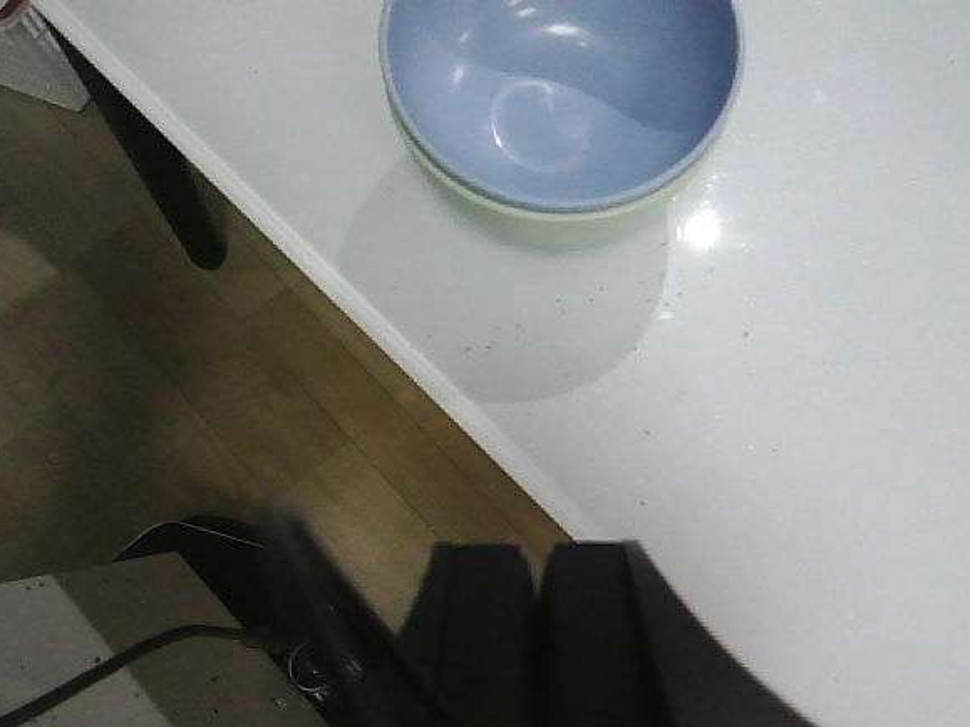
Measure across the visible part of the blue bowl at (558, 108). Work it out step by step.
True size ~ 12.2 cm
Edge pixels: (392, 107), (724, 107)
Apparent size = 724 - 392 = 332 px
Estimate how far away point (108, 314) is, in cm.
121.6
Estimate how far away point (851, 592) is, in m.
0.304
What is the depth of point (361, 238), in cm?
35.6
